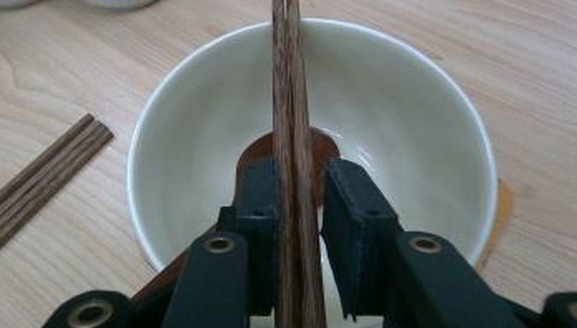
**How far does the camera sit from the bowl at (416, 107) (cm)?**
About 14.8 cm.

**For this image, determine the depth of the point at (526, 238). I need it in cm.**
About 17.8 cm.

**the camera and the point at (19, 175) less than 10 cm apart?**
Nope.

**Determine whether the point at (394, 233) is positioned farther from the camera than the point at (396, 177).**
Nope.

**Given the point at (456, 173) and the point at (9, 302), return the one farther from the camera.**
The point at (9, 302).

**How far apart, point to point, are the bowl at (416, 107) and the point at (526, 238) (cm)?**
About 9.1 cm.

**How far away from the viewer does the point at (488, 144) sit (cm)?**
About 12.2 cm.

